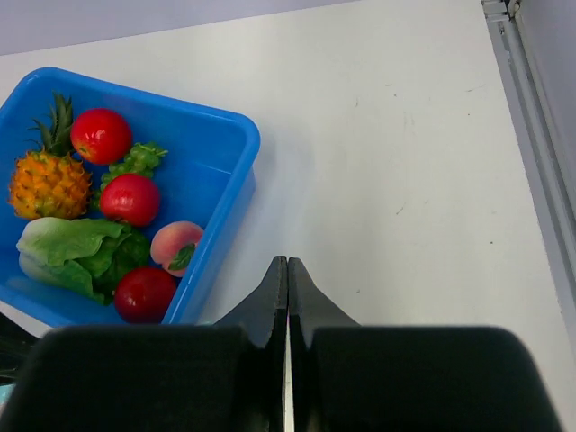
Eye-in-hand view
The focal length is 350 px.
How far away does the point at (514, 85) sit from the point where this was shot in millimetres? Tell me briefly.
It's 544 millimeters away.
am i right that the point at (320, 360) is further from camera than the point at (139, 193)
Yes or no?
No
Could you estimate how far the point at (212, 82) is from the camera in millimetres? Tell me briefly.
That's 619 millimeters.
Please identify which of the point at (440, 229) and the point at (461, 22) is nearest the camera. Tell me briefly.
The point at (440, 229) is closer.
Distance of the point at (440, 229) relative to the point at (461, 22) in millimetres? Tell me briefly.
Estimated: 365 millimeters.
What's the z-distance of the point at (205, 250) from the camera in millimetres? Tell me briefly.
The depth is 381 millimeters.
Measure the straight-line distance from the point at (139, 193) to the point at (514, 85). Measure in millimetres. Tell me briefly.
587 millimeters
